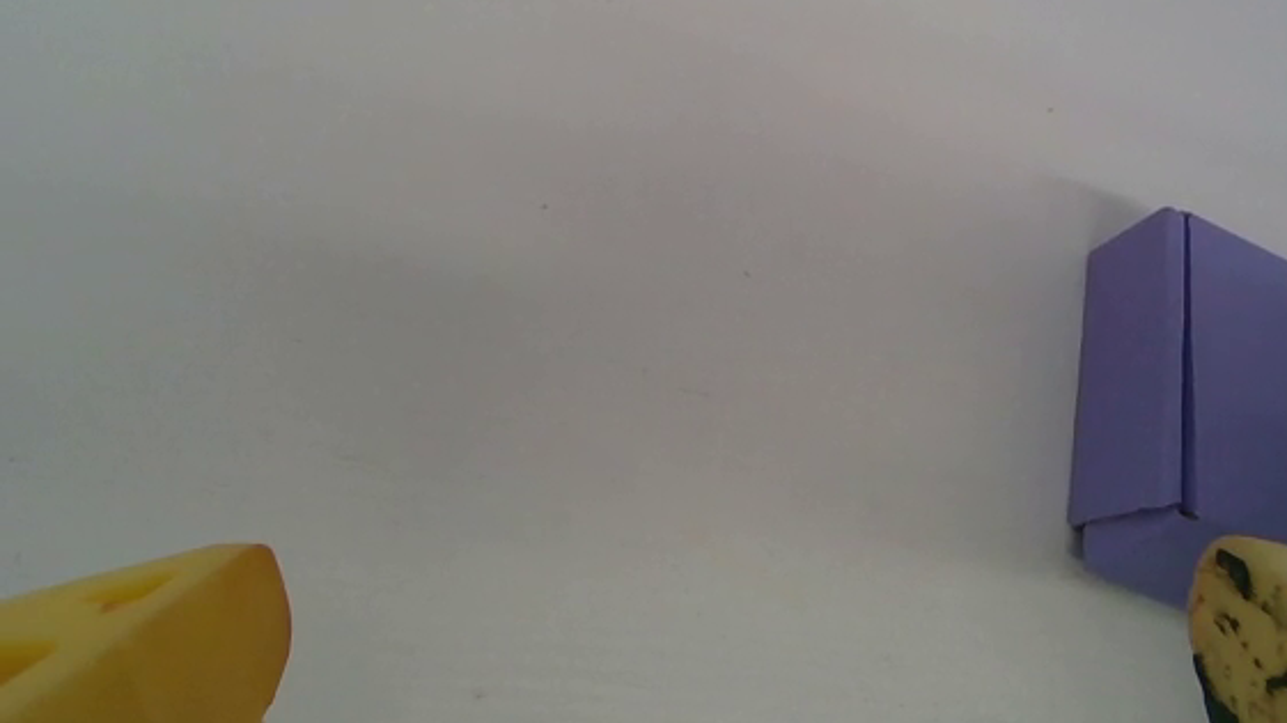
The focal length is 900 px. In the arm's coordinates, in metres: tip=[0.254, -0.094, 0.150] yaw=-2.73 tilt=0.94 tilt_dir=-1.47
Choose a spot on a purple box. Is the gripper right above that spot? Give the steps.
Purple box: at (1256, 402)
Spot straight below the gripper: (517, 623)
Error right in the picture ≈ 0.209 m
Error up in the picture ≈ 0.064 m
Picture right, in the arm's axes = (cos(yaw), sin(yaw)) = (cos(-2.73), sin(-2.73)) = (-0.916, -0.400)
Picture up, in the arm's axes = (-sin(yaw), cos(yaw)) = (0.400, -0.916)
Move = error right * picture right + error up * picture up = 0.209 * (-0.916, -0.400) + 0.064 * (0.400, -0.916) = (-0.166, -0.142) m
New position = tip + move = (0.254, -0.094) + (-0.166, -0.142) = (0.088, -0.236) m
Length of the move = sqrt((-0.166)^2 + (-0.142)^2) = 0.218 m
Lined up (within 0.02 m)? 0.218 >= 0.02, so no
